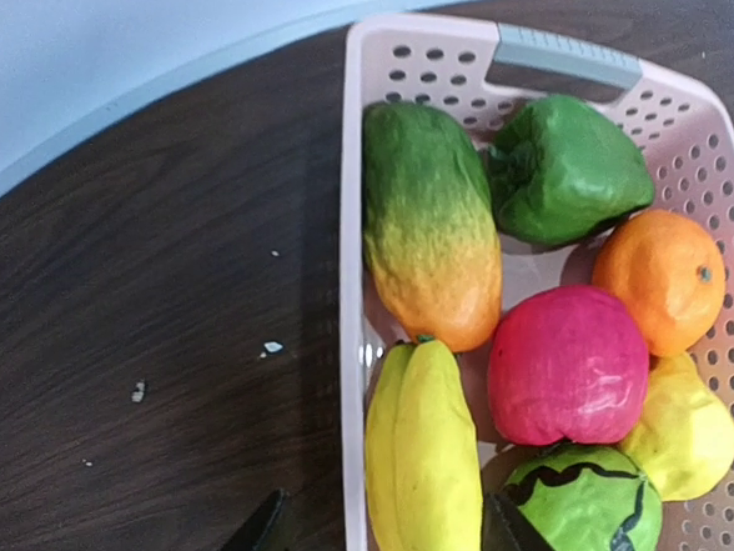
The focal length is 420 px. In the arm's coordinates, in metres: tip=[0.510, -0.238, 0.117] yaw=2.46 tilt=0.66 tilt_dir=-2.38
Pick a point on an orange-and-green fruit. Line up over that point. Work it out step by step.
Orange-and-green fruit: at (430, 238)
Where the gripper would land: (374, 475)
Error right in the picture ≈ 0.021 m
Error up in the picture ≈ 0.089 m
Picture right, in the arm's axes = (cos(yaw), sin(yaw)) = (cos(2.46), sin(2.46)) = (-0.777, 0.630)
Picture up, in the arm's axes = (-sin(yaw), cos(yaw)) = (-0.630, -0.777)
Move = error right × picture right + error up × picture up = 0.021 × (-0.777, 0.630) + 0.089 × (-0.630, -0.777) = (-0.072, -0.056) m
Goal = tip + move = (0.510, -0.238) + (-0.072, -0.056) = (0.438, -0.294) m
Length of the move = √((-0.072)² + (-0.056)²) = 0.091 m
Already lined up (within 0.02 m)? 0.091 ≥ 0.02, so no
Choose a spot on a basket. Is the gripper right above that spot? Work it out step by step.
Basket: at (421, 58)
Where the gripper would land: (374, 475)
Error right in the picture ≈ 0.017 m
Error up in the picture ≈ 0.168 m
Picture right, in the arm's axes = (cos(yaw), sin(yaw)) = (cos(2.46), sin(2.46)) = (-0.777, 0.630)
Picture up, in the arm's axes = (-sin(yaw), cos(yaw)) = (-0.630, -0.777)
Move = error right × picture right + error up × picture up = 0.017 × (-0.777, 0.630) + 0.168 × (-0.630, -0.777) = (-0.119, -0.120) m
Goal = tip + move = (0.510, -0.238) + (-0.119, -0.120) = (0.391, -0.358) m
Length of the move = √((-0.119)² + (-0.120)²) = 0.169 m
Lined up (within 0.02 m)? 0.169 ≥ 0.02, so no
